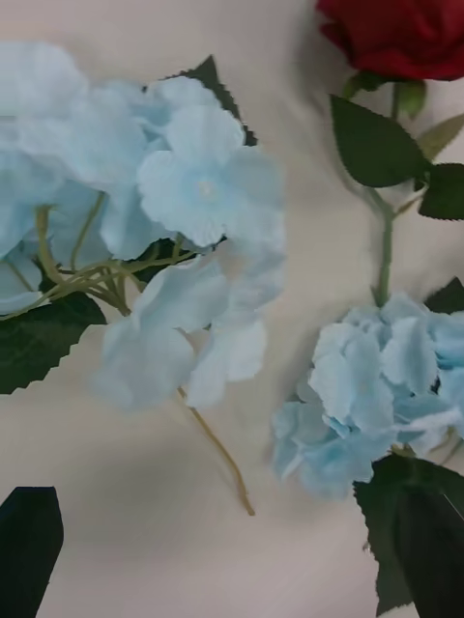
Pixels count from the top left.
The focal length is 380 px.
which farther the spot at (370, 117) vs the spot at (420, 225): spot at (420, 225)
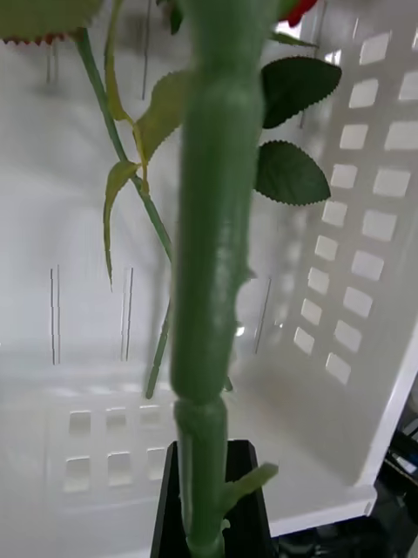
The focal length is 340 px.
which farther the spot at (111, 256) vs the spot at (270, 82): spot at (111, 256)
